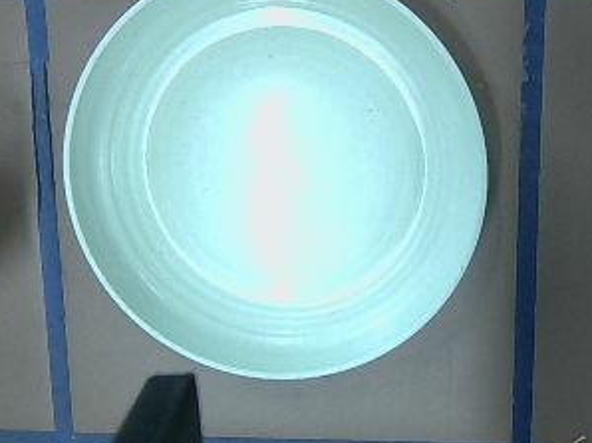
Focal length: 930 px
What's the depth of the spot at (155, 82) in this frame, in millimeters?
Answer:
442 mm
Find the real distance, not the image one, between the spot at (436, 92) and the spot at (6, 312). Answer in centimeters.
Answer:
24.6 cm
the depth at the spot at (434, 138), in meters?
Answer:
0.426 m
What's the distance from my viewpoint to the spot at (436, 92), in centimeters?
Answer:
41.8 cm
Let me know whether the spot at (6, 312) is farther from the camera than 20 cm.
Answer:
yep
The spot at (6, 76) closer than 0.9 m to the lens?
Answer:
yep
